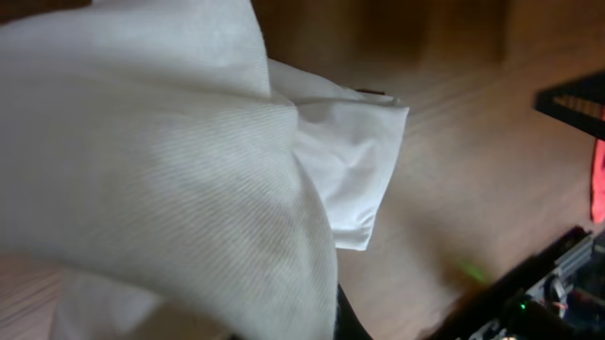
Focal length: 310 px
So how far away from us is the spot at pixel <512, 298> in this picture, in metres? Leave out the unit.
0.447

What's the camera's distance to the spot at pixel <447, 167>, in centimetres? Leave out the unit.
33.5

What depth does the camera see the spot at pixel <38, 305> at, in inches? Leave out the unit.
8.2

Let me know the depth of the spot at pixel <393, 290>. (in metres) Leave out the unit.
0.363

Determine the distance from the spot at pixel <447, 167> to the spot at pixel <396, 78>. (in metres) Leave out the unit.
0.126

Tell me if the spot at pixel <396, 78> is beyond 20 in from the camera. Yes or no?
No

